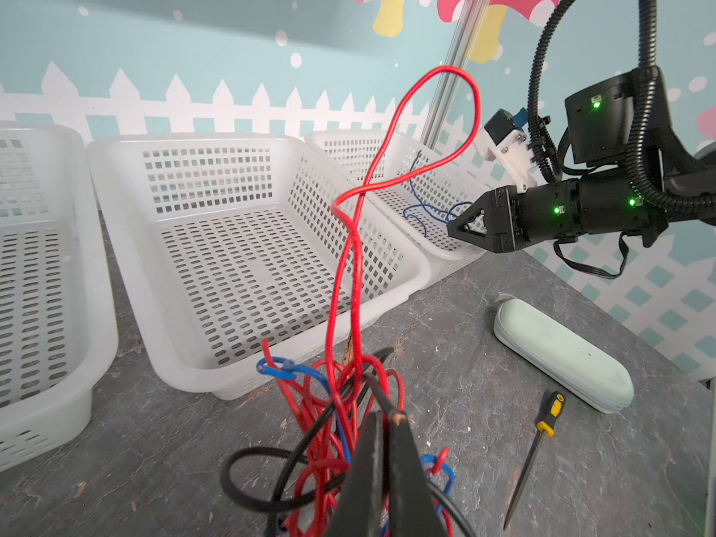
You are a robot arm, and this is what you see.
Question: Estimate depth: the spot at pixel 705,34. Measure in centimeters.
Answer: ~38 centimeters

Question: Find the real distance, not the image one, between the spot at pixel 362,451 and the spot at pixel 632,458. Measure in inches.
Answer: ~18 inches

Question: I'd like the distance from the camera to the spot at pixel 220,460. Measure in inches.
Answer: ~10 inches

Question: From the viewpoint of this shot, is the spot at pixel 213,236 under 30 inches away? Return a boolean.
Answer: True

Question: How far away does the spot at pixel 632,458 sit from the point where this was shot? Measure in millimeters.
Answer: ~338 millimeters

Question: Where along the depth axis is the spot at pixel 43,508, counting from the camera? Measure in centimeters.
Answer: ~23 centimeters

